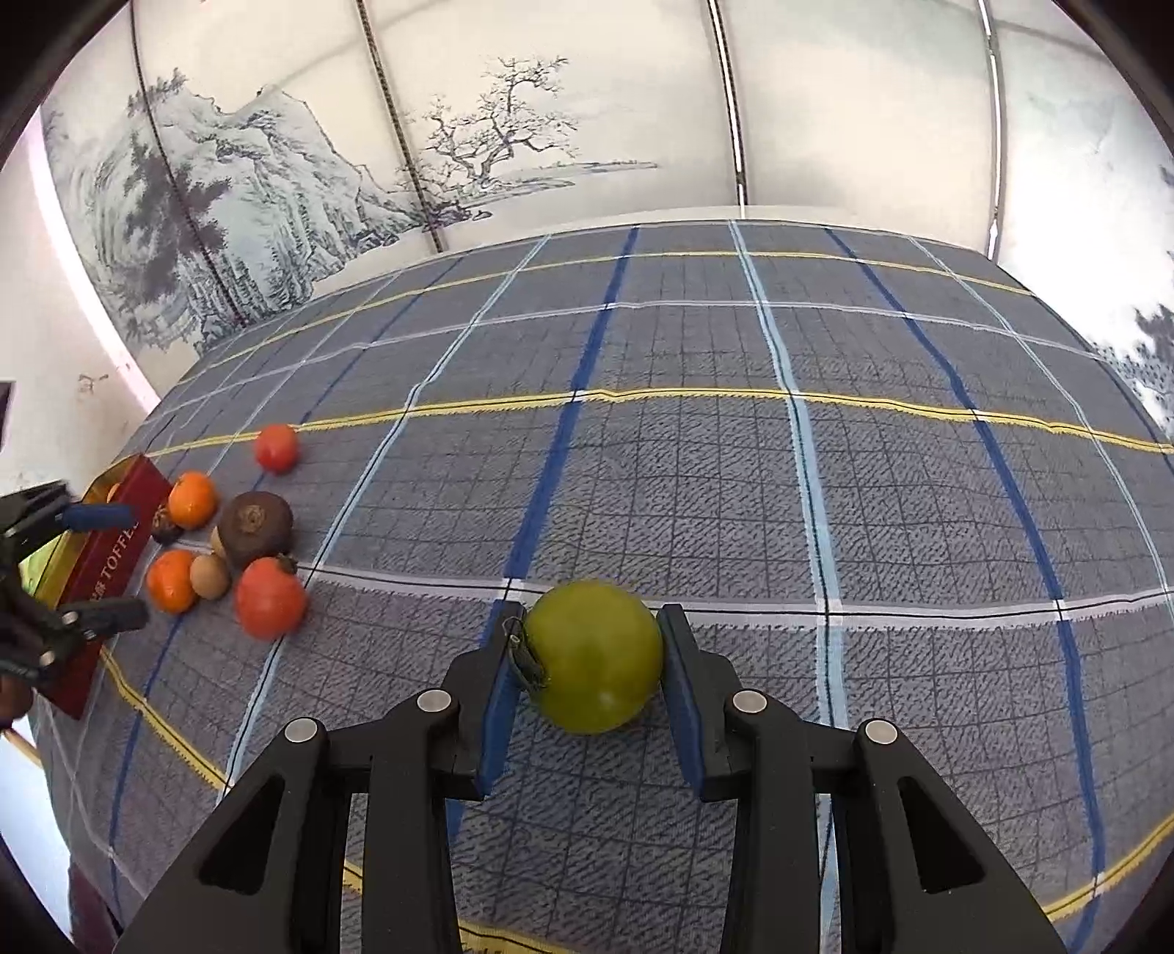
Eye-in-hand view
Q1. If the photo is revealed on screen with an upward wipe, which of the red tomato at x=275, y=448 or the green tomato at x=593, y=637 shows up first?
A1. The green tomato

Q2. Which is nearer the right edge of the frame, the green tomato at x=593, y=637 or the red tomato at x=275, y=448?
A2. The green tomato

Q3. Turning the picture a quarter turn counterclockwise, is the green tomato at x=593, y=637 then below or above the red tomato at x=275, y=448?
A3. Above

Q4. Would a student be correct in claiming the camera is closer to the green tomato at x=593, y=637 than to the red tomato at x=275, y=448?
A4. Yes

